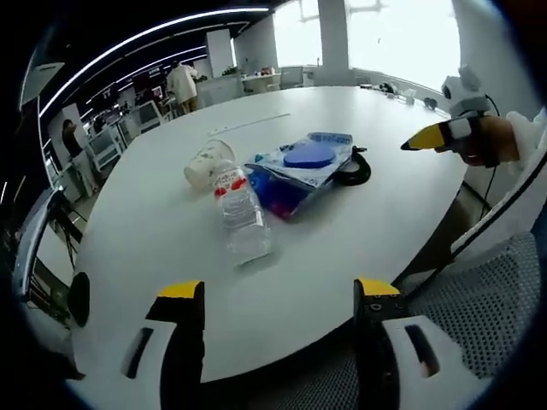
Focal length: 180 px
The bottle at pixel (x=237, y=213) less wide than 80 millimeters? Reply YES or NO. YES.
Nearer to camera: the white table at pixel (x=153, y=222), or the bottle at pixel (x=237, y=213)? The bottle.
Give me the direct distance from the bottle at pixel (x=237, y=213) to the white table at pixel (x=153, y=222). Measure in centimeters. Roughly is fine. 19 centimeters.
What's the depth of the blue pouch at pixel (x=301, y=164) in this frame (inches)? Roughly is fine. 10 inches.
